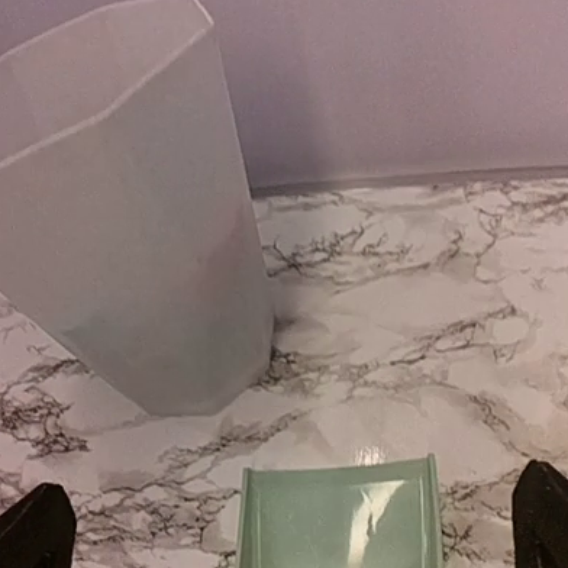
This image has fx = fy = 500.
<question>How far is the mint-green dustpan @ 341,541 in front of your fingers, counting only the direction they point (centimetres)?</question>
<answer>13.8 centimetres from the fingertips.</answer>
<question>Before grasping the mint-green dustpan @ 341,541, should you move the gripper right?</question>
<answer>yes</answer>
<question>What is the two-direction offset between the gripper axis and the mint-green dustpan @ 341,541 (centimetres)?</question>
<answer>You'd move 4.8 centimetres to the right and 23.1 centimetres down.</answer>
